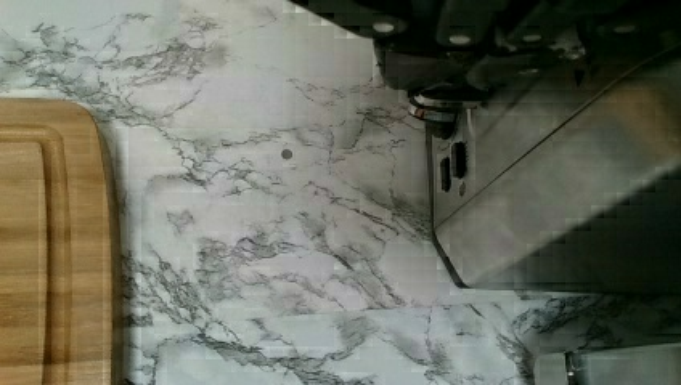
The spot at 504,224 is 8 cm above the countertop.
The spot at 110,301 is 2 cm above the countertop.
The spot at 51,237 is 2 cm above the countertop.
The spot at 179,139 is 0 cm above the countertop.
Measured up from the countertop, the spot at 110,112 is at 0 cm.
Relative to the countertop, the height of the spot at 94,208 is 2 cm.
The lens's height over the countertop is 25 cm.
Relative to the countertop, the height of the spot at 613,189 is 13 cm.
